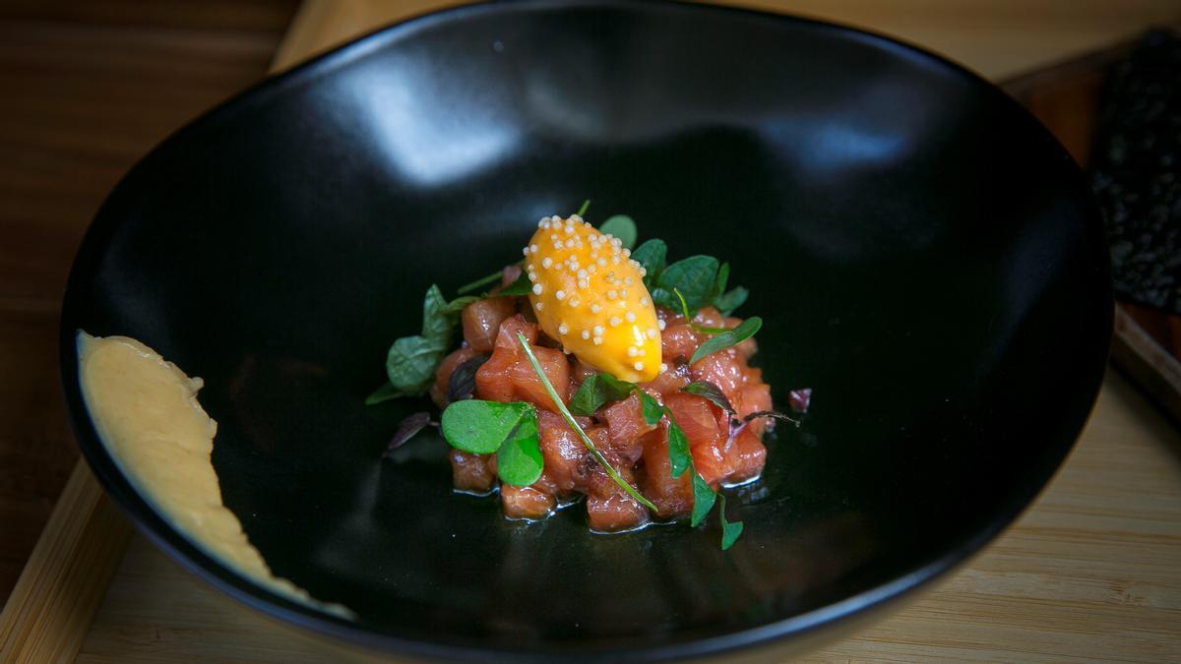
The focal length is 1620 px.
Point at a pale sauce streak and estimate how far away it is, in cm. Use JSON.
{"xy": [170, 452], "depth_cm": 35.5}
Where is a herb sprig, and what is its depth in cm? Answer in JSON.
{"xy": [579, 429], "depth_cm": 36.6}
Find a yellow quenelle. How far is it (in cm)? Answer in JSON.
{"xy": [592, 298], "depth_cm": 37.1}
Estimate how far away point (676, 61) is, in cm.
46.2
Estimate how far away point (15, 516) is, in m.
0.39
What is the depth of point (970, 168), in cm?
42.3
